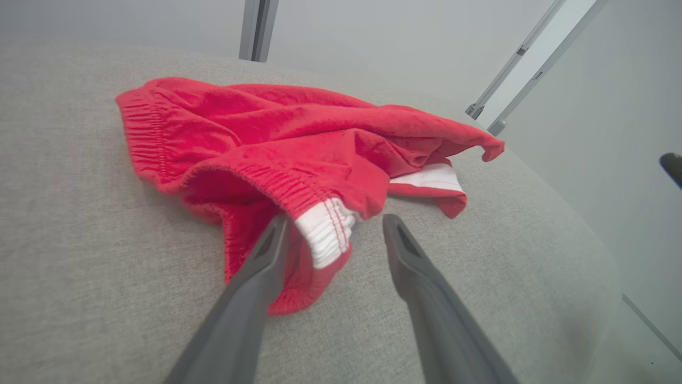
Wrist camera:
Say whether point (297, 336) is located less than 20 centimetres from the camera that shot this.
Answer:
yes
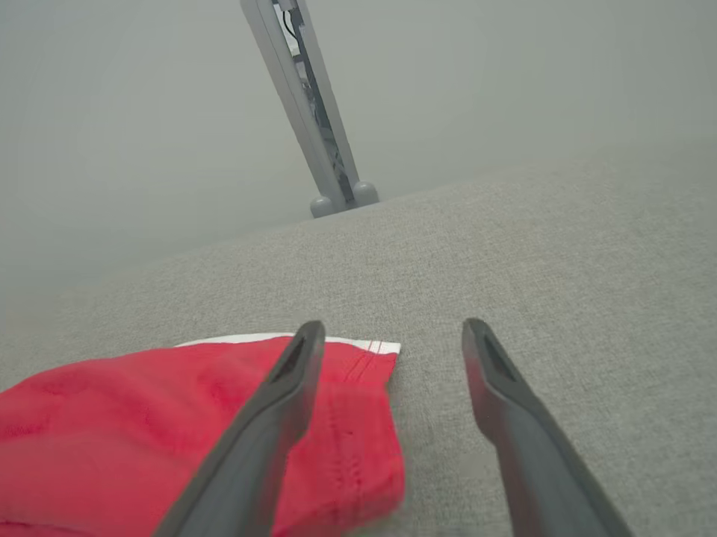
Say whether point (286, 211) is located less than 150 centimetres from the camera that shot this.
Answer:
yes
